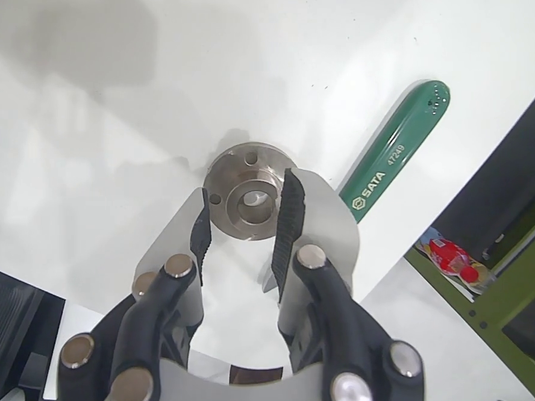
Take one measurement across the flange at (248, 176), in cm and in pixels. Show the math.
Physical size ≈ 5.1 cm
Edges: (231, 236), (258, 142)
Size in pixels = √((258 − 231)² + (236 − 142)²) = 98 px
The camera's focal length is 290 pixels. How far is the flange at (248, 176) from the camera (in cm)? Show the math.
Distance = focal length × physical size ÷ size in pixels = 290 × 5.1 ÷ 98 = 15.1 cm
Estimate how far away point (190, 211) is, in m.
0.109
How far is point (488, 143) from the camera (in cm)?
15.6
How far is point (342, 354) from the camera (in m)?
0.062
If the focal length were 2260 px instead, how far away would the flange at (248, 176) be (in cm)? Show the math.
Distance = focal length × physical size ÷ size in pixels = 2260 × 5.1 ÷ 98 = 117.6 cm
